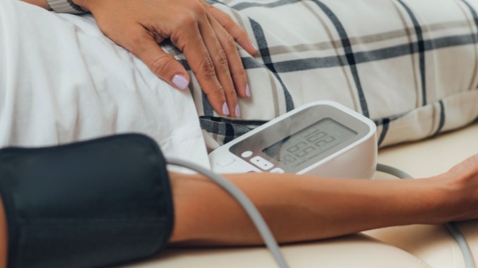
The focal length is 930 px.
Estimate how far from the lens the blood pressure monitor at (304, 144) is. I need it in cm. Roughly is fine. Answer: The blood pressure monitor at (304, 144) sits about 73 centimeters away.
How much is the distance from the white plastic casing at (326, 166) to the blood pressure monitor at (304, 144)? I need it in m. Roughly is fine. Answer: It comes to 0.04 meters.
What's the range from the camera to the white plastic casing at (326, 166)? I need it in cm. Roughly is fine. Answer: Maybe 70 centimeters.
